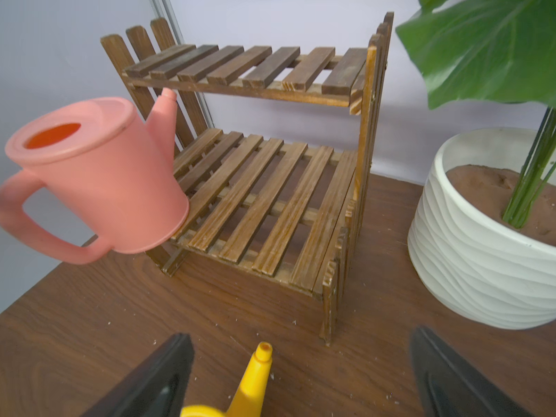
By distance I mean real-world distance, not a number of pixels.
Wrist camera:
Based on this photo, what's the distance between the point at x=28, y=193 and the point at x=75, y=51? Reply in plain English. About 41.6 centimetres, straight-line.
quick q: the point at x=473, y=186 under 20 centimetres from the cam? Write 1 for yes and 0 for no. 0
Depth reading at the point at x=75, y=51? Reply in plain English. Somewhere near 46.4 centimetres.
